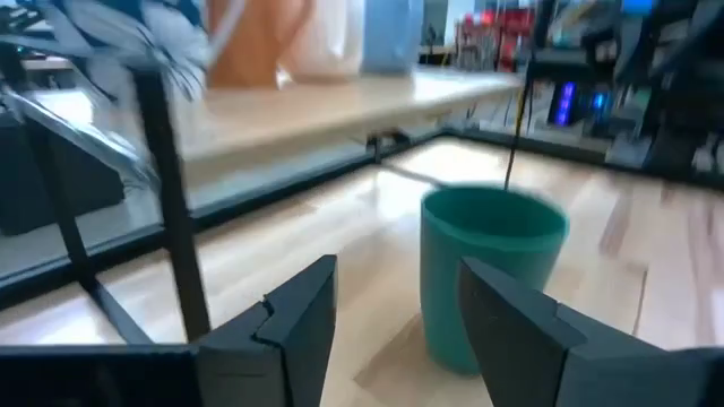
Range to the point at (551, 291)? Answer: 29.5 cm
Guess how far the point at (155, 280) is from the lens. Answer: 29.8 cm
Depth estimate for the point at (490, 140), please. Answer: 67.5 cm
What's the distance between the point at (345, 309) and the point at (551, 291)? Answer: 16.7 cm
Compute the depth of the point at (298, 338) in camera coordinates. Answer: 6.6 cm
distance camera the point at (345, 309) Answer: 27.2 cm
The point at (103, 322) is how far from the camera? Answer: 25.4 cm
